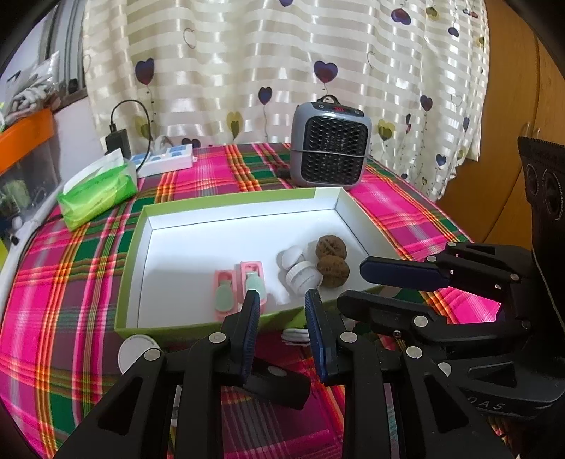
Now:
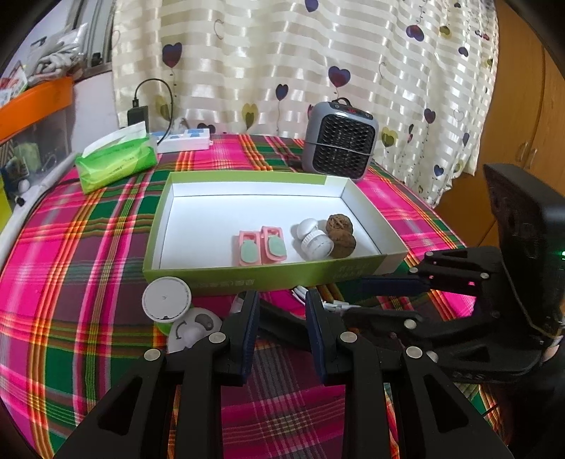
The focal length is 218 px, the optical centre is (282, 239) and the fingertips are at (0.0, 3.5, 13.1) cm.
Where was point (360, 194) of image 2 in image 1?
[354, 205]
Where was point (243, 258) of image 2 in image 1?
[217, 307]
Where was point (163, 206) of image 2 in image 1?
[136, 247]
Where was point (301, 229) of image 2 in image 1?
[286, 259]
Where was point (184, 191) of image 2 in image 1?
[161, 223]
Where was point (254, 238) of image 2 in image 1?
[231, 279]
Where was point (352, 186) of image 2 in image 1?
[345, 196]
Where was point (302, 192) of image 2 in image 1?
[289, 209]
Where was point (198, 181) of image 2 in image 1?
[174, 212]
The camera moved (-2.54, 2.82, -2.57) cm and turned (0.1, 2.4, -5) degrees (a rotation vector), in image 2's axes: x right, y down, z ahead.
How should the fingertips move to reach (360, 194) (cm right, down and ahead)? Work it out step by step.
Match in image 1: (354, 205)
Lens distortion: too large to triangulate
Depth ≈ 27.2 cm
Right of the camera ≈ 10.3 cm
Down from the camera ≈ -6.0 cm
From the fingertips = (right, down, depth) - fingertips = (10.3, -6.0, 27.2) - (0.0, 3.5, 13.1) = (10.3, -9.5, 14.1) cm
Would closing now pinch that exact spot? no
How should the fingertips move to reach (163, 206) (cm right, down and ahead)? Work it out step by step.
Match in image 1: (136, 247)
Lens distortion: too large to triangulate
Depth ≈ 19.3 cm
Right of the camera ≈ -11.9 cm
Down from the camera ≈ -3.3 cm
From the fingertips = (right, down, depth) - fingertips = (-11.9, -3.3, 19.3) - (0.0, 3.5, 13.1) = (-11.9, -6.8, 6.2) cm
Would closing now pinch that exact spot? no
